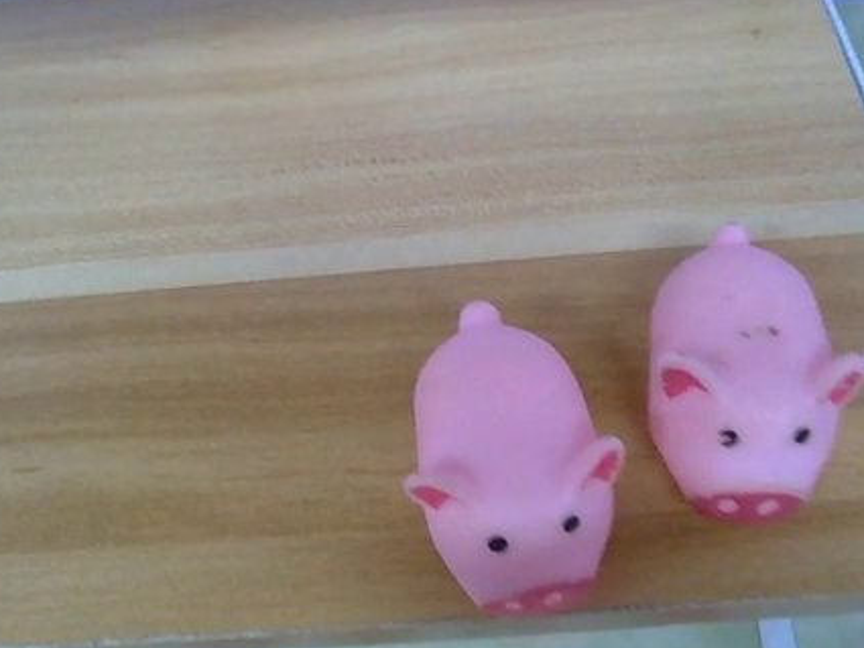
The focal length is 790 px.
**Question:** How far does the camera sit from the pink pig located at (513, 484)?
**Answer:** roughly 11.7 centimetres

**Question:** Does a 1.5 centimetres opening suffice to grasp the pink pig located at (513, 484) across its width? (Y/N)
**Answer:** N

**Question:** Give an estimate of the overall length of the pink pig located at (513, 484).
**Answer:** roughly 4.6 centimetres

